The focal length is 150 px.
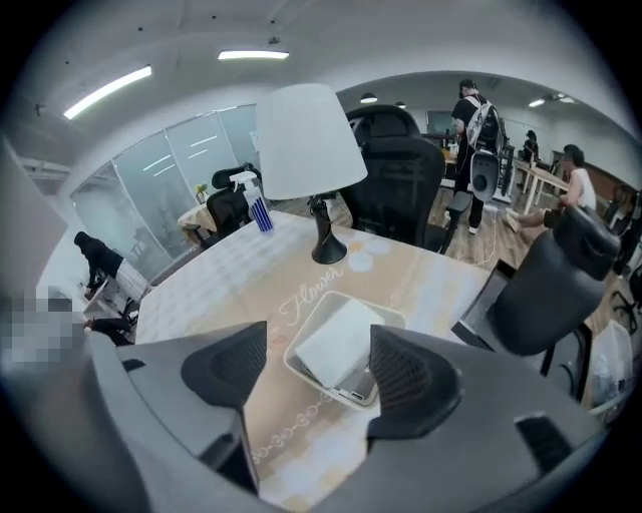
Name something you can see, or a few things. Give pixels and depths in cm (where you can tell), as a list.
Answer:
- holder [293, 361]: 16.9 cm
- tissues [339, 342]
- black pot [547, 287]
- lamp [306, 141]: 19.8 cm
- spray bottle [257, 206]: 52.6 cm

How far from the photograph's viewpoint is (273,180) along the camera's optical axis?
23.9 centimetres

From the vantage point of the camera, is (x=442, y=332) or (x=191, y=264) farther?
(x=191, y=264)

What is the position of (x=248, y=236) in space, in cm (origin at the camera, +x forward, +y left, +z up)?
(62.2, 30.8, 7.0)

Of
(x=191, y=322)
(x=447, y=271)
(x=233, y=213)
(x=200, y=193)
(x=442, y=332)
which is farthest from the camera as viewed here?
(x=200, y=193)

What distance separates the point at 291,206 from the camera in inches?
119.82

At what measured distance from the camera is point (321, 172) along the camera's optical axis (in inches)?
8.31

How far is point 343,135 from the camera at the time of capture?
0.655 feet

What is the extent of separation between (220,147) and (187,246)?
2176 mm

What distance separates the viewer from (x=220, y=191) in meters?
1.01

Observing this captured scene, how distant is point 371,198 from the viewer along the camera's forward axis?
0.58m

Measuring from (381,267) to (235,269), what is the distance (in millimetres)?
441

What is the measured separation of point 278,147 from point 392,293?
0.34 metres

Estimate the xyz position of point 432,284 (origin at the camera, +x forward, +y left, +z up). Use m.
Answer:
(0.272, -0.237, -0.065)

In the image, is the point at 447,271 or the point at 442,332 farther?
the point at 447,271

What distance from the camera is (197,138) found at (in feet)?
6.66

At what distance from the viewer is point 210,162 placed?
2.40 meters

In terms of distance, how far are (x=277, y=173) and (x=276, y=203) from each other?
348.8 centimetres
